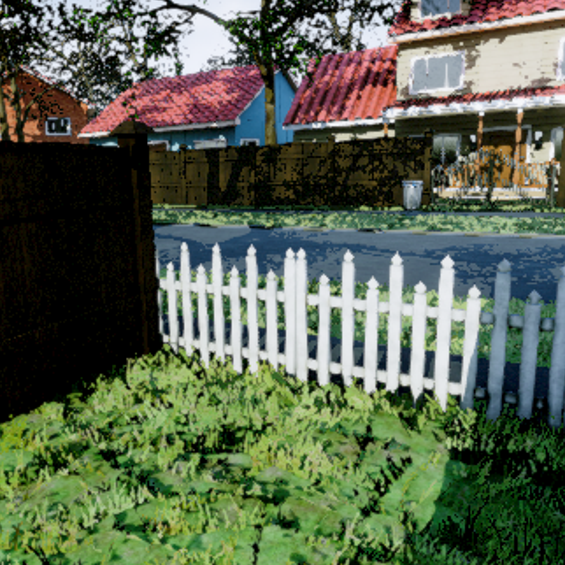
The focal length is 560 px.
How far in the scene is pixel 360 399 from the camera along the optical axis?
4685 mm

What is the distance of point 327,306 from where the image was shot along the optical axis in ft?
15.8

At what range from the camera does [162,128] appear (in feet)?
94.9

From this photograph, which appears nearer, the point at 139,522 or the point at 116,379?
the point at 139,522

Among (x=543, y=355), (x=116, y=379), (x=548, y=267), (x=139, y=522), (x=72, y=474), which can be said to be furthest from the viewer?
(x=548, y=267)

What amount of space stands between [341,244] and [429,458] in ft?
33.3

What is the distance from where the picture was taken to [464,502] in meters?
3.20

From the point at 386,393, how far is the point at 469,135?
2032 cm

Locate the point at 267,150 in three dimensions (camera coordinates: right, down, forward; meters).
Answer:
(-0.75, -5.21, 22.27)

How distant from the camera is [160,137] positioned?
2983 cm

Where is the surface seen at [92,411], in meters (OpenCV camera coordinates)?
(-1.54, 1.03, 4.32)

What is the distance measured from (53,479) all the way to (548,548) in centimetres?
268

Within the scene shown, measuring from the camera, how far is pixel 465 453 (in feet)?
12.5

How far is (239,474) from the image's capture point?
11.1 ft

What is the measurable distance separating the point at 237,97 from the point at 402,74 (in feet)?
29.2

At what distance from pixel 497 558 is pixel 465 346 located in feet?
6.20

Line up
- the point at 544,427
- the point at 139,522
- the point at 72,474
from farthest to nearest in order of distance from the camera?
1. the point at 544,427
2. the point at 72,474
3. the point at 139,522

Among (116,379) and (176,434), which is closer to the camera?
(176,434)

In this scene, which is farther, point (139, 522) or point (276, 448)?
point (276, 448)

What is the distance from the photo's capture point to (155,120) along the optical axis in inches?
1159

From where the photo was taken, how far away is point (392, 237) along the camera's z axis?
48.4 feet

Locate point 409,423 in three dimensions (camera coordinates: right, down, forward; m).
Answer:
(0.88, 1.03, 4.25)

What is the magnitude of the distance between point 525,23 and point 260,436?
864 inches
